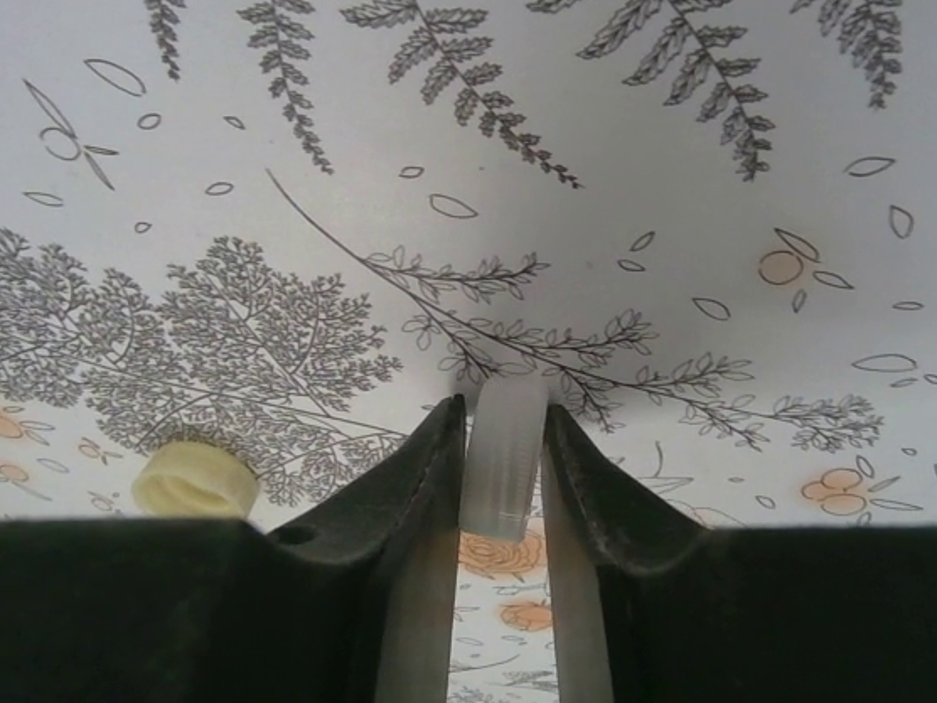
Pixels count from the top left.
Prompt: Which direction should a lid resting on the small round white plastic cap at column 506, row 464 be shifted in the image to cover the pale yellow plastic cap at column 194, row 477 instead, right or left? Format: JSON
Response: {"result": "left"}

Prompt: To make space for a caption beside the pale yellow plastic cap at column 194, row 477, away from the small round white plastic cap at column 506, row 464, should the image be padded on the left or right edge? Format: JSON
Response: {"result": "left"}

